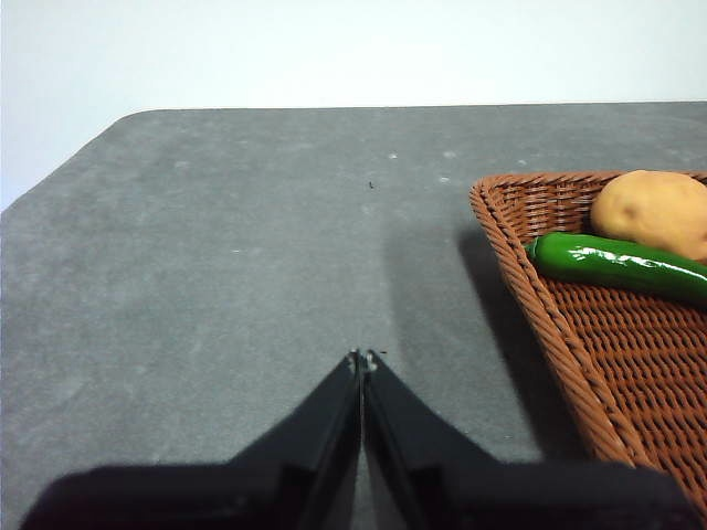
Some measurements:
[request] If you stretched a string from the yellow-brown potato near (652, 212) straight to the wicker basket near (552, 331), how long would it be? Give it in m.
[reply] 0.152 m
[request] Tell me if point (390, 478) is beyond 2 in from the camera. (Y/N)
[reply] Y
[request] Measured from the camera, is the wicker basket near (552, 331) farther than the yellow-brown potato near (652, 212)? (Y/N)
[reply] N
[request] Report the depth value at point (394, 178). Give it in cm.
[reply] 53.1 cm
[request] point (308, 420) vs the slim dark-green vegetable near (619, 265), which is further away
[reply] the slim dark-green vegetable near (619, 265)
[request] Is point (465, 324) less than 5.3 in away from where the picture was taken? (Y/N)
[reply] N
